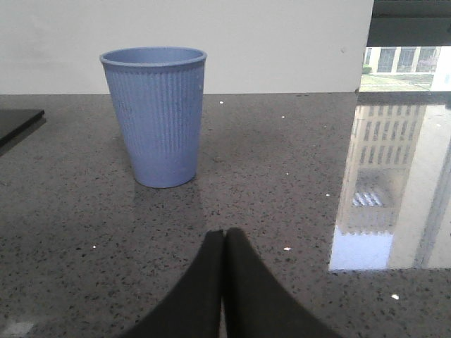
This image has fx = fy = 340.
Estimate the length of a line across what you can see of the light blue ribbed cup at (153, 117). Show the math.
Physical size ≈ 12.4 cm
Edge pixels: (153, 47), (153, 186)
Size in pixels = 186 - 47 = 139 px
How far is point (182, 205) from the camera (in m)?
0.273
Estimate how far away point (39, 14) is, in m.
0.505
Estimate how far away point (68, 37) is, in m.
0.521
